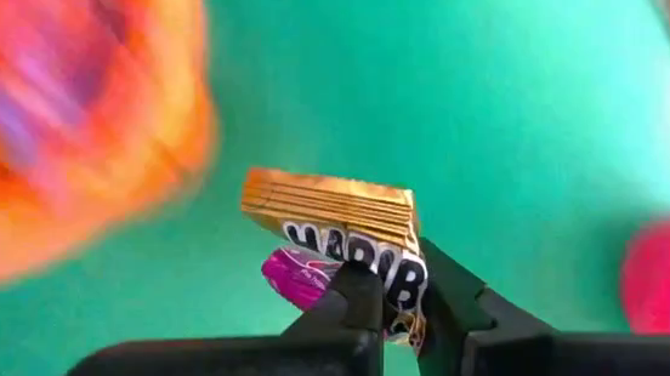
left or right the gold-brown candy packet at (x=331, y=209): left
